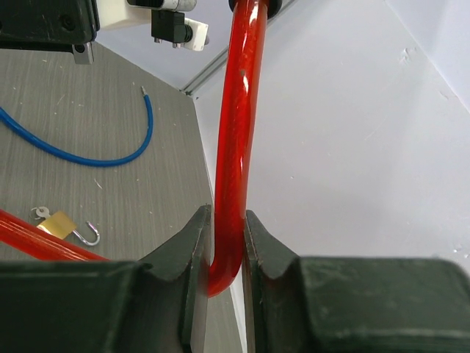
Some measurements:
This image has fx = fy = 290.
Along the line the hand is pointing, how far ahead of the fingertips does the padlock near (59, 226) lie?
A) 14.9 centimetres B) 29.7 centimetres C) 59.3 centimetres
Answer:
A
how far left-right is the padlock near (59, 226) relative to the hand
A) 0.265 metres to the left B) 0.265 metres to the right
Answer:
A
